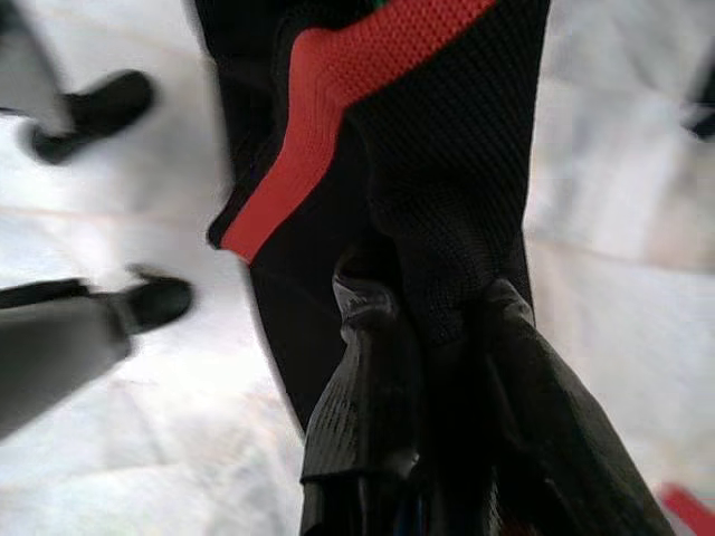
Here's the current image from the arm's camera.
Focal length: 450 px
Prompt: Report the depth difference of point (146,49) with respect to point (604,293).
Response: -16.7 centimeters

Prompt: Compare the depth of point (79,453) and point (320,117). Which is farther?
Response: point (79,453)

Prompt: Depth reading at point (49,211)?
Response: 62.7 centimeters

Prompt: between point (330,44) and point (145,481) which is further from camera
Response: point (145,481)

